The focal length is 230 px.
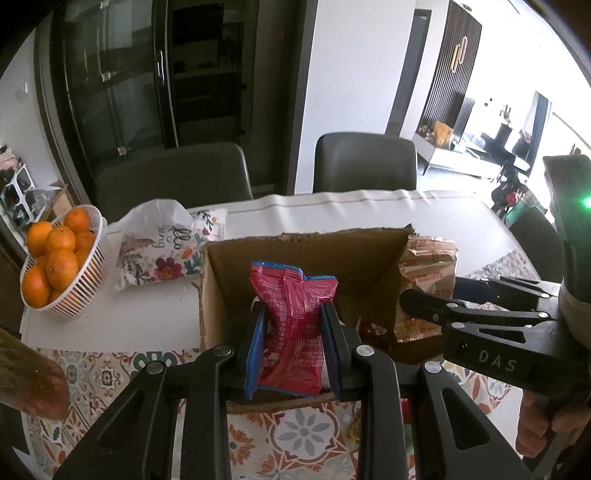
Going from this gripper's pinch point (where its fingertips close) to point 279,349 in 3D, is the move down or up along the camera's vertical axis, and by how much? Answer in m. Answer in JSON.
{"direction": "down", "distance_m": 0.018}

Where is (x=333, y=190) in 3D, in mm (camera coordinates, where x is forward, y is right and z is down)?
(558, 103, -155)

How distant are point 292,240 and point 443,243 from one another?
136 millimetres

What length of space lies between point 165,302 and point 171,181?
0.255m

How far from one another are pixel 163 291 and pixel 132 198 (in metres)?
0.240

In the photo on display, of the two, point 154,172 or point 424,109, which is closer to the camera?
point 154,172

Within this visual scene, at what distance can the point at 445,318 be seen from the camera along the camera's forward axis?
10.6 cm

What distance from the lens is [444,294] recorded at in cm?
14.4

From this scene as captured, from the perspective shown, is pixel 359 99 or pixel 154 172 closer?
pixel 154 172

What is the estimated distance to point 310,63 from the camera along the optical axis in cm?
86.3

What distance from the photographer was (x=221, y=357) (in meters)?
0.074

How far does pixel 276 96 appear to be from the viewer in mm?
1166

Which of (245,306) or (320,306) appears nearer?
(320,306)

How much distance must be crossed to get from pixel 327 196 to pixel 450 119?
9.526 feet

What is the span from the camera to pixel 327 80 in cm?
96.0

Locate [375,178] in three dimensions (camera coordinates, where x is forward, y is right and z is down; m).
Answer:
(0.588, 0.232, -0.206)

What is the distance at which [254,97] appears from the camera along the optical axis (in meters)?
1.144

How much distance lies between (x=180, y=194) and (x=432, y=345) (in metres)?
0.512

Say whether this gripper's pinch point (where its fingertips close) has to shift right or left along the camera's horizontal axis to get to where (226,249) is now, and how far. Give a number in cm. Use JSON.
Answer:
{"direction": "left", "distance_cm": 6.3}

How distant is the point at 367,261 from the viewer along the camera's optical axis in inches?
10.70

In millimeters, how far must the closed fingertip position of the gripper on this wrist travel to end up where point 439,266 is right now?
114

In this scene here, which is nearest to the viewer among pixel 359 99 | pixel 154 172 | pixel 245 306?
pixel 245 306

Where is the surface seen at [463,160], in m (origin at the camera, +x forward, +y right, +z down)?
(2.086, 2.148, -1.141)

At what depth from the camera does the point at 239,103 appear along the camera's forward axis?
3.870ft

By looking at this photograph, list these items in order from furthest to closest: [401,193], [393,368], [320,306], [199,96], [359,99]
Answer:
[199,96], [359,99], [401,193], [320,306], [393,368]

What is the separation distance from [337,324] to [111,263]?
0.445 m

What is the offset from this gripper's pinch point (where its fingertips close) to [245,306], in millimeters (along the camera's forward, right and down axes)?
(170, -64, 41)
